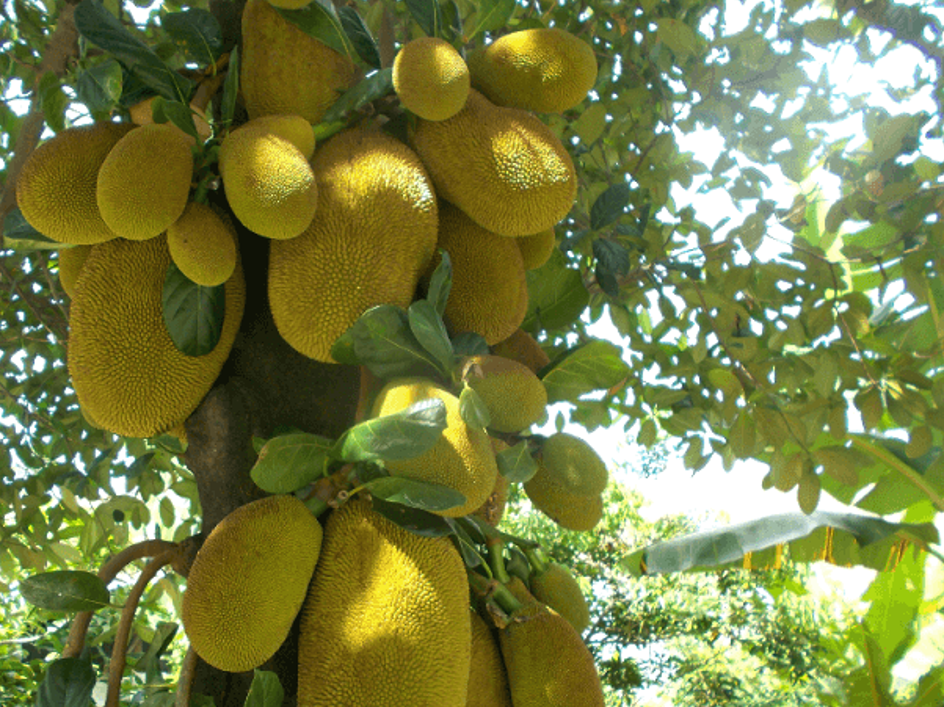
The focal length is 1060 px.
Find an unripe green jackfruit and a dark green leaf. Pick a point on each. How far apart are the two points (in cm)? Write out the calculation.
Unripe green jackfruit: pixel (251, 582), depth ≈ 137.6 cm
Dark green leaf: pixel (192, 312), depth ≈ 156.9 cm
Gap across the image ≈ 38.1 cm
Depth gap = 156.9 − 137.6 = 19.3 cm
Straight-line distance = √(gap across the image² + depth gap²) = √(38.1² + 19.3²) = 42.7 cm
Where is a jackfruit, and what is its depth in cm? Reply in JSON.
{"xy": [381, 659], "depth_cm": 137.2}
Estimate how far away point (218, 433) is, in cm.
160.9
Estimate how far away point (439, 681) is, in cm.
138.5
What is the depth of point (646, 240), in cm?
229.3
